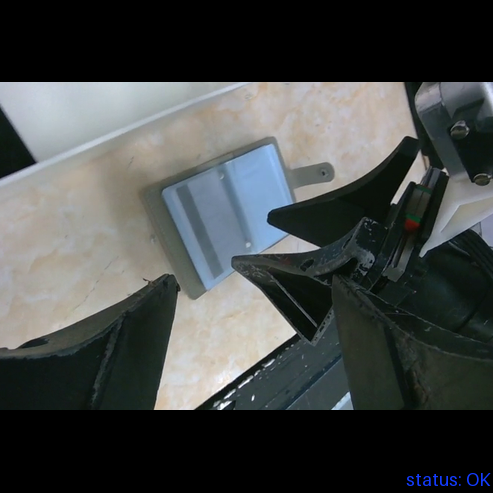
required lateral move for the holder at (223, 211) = left
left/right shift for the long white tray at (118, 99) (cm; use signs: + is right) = -11
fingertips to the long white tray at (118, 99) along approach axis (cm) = 16
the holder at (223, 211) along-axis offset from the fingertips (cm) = 13
